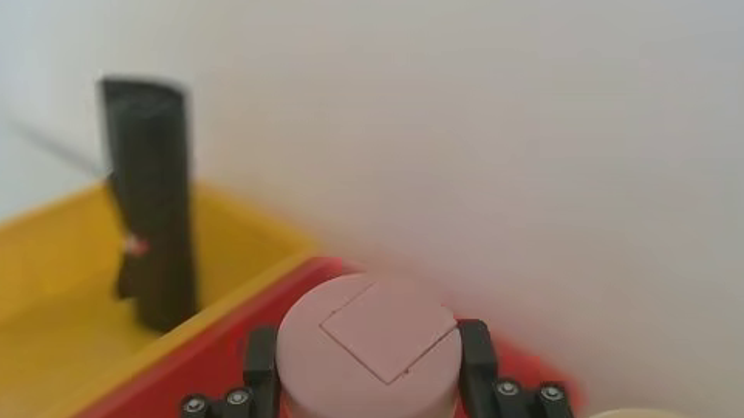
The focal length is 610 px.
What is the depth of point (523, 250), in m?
0.342
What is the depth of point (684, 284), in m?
0.291
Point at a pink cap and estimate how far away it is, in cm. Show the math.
Position in the image: (367, 347)
Opposite edges: (281, 376), (458, 369)
Apparent span = √((458 − 281)² + (376 − 369)²) = 177 px
Physical span ≈ 4.6 cm
Distance from the camera = focal length × physical span ÷ apparent span = 610 × 4.6 ÷ 177 = 15.9 cm
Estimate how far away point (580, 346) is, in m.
0.345
